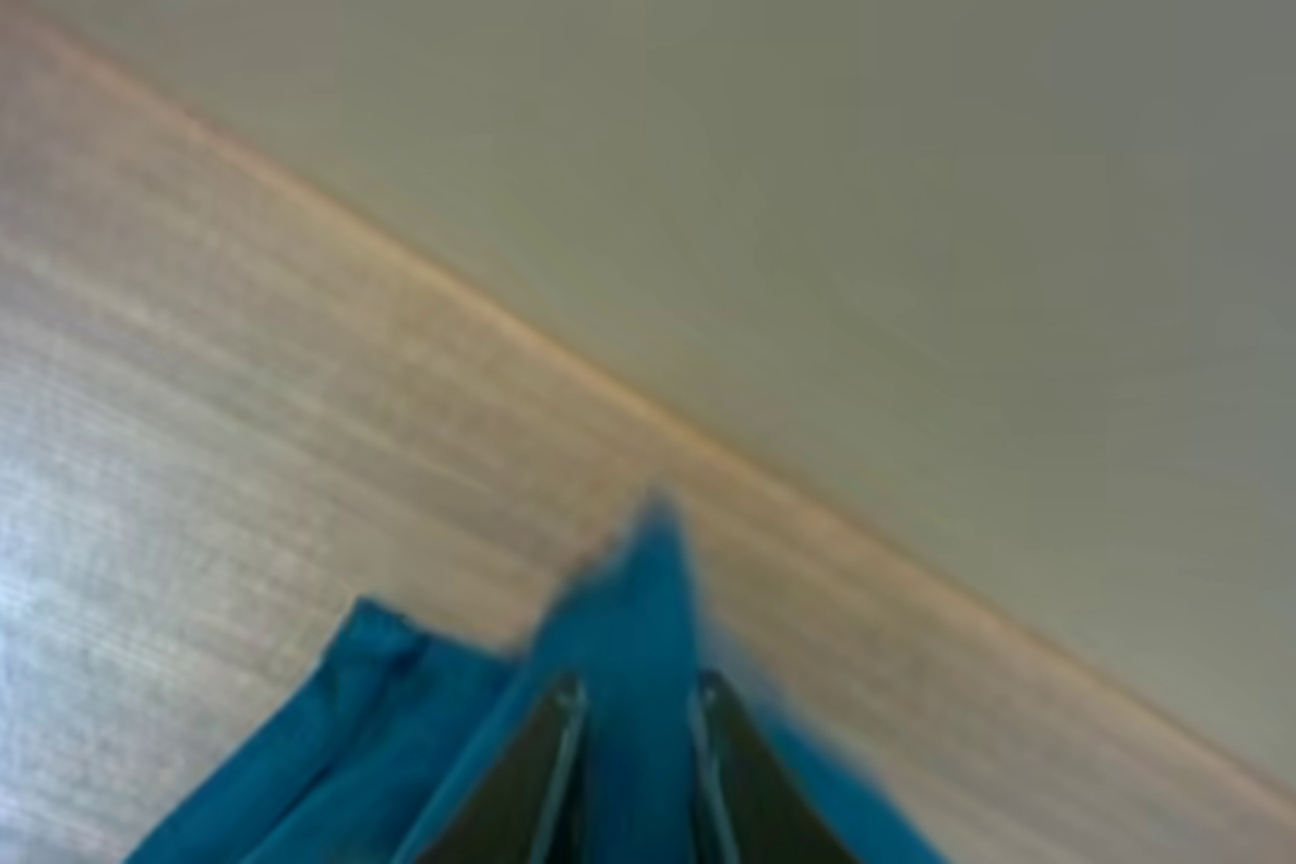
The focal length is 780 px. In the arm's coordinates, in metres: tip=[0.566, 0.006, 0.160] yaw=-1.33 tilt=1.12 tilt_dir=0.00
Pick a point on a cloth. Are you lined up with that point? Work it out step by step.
Cloth: at (349, 778)
Where the gripper would land if lowered vertically: (379, 856)
Gap right in the picture ≈ -0.014 m
Gap up in the picture ≈ 0.019 m
Picture right, in the arm's axes = (cos(yaw), sin(yaw)) = (cos(-1.33), sin(-1.33)) = (0.238, -0.971)
Picture up, in the arm's axes = (-sin(yaw), cos(yaw)) = (0.971, 0.238)
Move = gap right × picture right + gap up × picture up = -0.014 × (0.238, -0.971) + 0.019 × (0.971, 0.238) = (0.015, 0.018) m
Goal = tip + move = (0.566, 0.006) + (0.015, 0.018) = (0.581, 0.024) m
Length of the move = √(0.015² + 0.018²) = 0.023 m
Lined up (within 0.02 m)? 0.023 ≥ 0.02, so no
